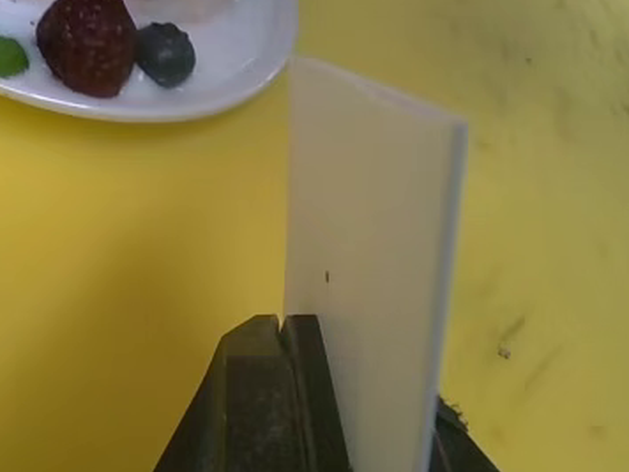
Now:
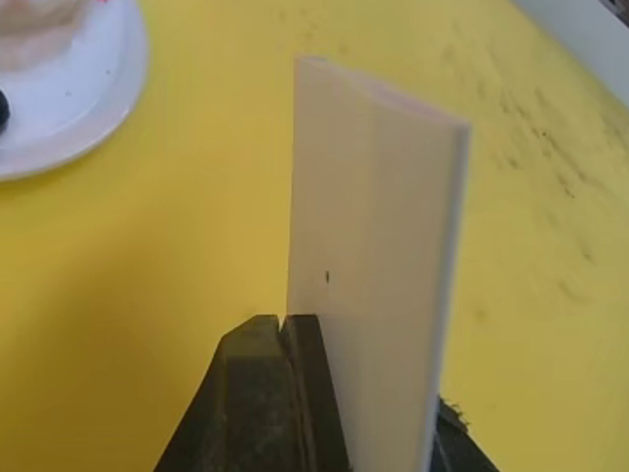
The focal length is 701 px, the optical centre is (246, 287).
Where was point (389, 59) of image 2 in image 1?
[505, 9]
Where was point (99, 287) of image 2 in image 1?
[272, 215]
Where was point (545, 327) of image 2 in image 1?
out of view
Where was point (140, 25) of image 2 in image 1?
out of view
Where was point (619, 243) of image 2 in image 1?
out of view
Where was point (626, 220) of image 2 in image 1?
out of view
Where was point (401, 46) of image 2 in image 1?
out of view
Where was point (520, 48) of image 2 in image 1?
out of view
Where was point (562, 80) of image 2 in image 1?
out of view
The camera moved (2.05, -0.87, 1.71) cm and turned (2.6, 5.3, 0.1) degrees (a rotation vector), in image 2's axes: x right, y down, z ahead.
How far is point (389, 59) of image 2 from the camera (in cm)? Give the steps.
In image 1: (505, 9)
Lens distortion: small
Without the rotation = (505, 9) rotated by (-2.6, -5.3, -0.1) degrees = (430, 52)
Shift in x = 430 − 389 = 41 px
Pixels from centre = 430 − 246 = 184 px
Depth = (focal length × move right − pixels from centre × move ahead) ÷ shift = (701 × 2.05 − 184 × 1.71) ÷ 41 = (1437.05 − 314.64) ÷ 41 = 1122.41 ÷ 41 = 27.4 cm
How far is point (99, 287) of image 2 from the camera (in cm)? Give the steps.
In image 1: (272, 215)
Lens distortion: small
Without the rotation = (272, 215) rotated by (-2.6, -5.3, -0.1) degrees = (207, 247)
Shift in x = 207 − 99 = 108 px
Pixels from centre = 207 − 246 = -39 px
Depth = (focal length × move right − pixels from centre × move ahead) ÷ shift = (701 × 2.05 − (-39) × 1.71) ÷ 108 = (1437.05 − (-66.69)) ÷ 108 = 1503.74 ÷ 108 = 13.9 cm
